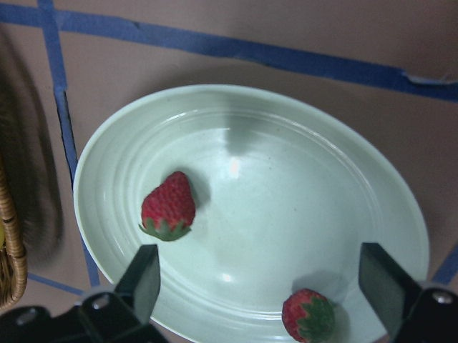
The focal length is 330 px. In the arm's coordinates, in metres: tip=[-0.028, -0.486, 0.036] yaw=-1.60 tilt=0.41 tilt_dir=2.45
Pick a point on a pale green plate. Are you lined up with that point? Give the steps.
Pale green plate: at (291, 189)
Where the gripper would land: (272, 206)
Gap right in the image ≈ 0.010 m
Gap up in the image ≈ 0.013 m
Image right, in the arm's axes = (cos(yaw), sin(yaw)) = (cos(-1.60), sin(-1.60)) = (-0.029, -1.000)
Image up, in the arm's axes = (-sin(yaw), cos(yaw)) = (1.000, -0.029)
Move = gap right × image right + gap up × image up = 0.010 × (-0.029, -1.000) + 0.013 × (1.000, -0.029) = (0.013, -0.010) m
Target = tip + move = (-0.028, -0.486) + (0.013, -0.010) = (-0.015, -0.496) m
Distance to move = √(0.013² + (-0.010)²) = 0.016 m
Lined up (within 0.02 m)? 0.016 < 0.02, so yes
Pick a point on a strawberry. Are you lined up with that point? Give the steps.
Strawberry: at (167, 207)
Where the gripper would land: (272, 206)
Gap right in the image ≈ -0.052 m
Gap up in the image ≈ 0.007 m
Image right, in the arm's axes = (cos(yaw), sin(yaw)) = (cos(-1.60), sin(-1.60)) = (-0.029, -1.000)
Image up, in the arm's axes = (-sin(yaw), cos(yaw)) = (1.000, -0.029)
Move = gap right × image right + gap up × image up = -0.052 × (-0.029, -1.000) + 0.007 × (1.000, -0.029) = (0.009, 0.052) m
Target = tip + move = (-0.028, -0.486) + (0.009, 0.052) = (-0.019, -0.434) m
Distance to move = √(0.009² + 0.052²) = 0.053 m
Lined up (within 0.02 m)? 0.053 ≥ 0.02, so no
